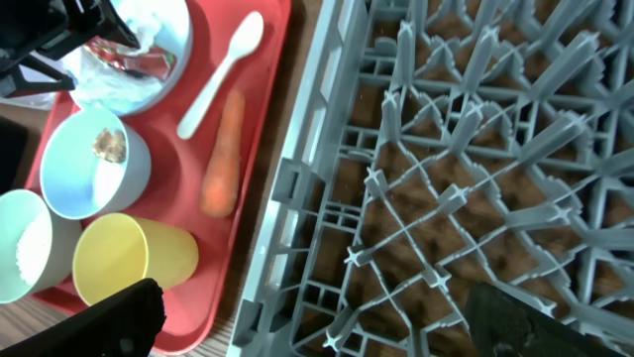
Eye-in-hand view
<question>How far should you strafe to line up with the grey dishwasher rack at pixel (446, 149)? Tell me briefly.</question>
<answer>Best guess: 11.1 cm right.</answer>
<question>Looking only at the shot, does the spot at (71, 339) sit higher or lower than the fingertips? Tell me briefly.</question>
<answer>In the shot, the spot at (71, 339) appears lower than the fingertips.</answer>
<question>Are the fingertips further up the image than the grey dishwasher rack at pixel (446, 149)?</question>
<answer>No.</answer>
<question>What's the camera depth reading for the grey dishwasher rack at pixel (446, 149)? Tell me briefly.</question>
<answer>That's 27.1 cm.</answer>
